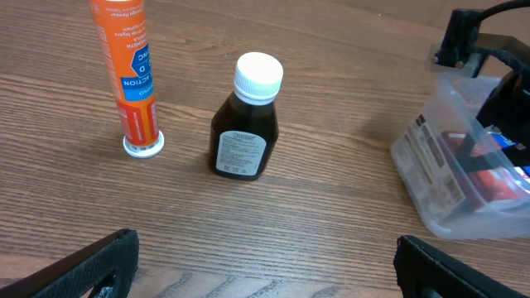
Is the container @ (468, 187) inside 0.32 metres of the manipulator's finger tips?
A. No B. Yes
B. Yes

Is the white cap @ (258, 75) inside 0.2 metres of the manipulator's finger tips?
A. No B. Yes
B. Yes

Is the orange tube @ (118, 15) inside 0.3 metres of the manipulator's finger tips?
A. No B. Yes
B. Yes

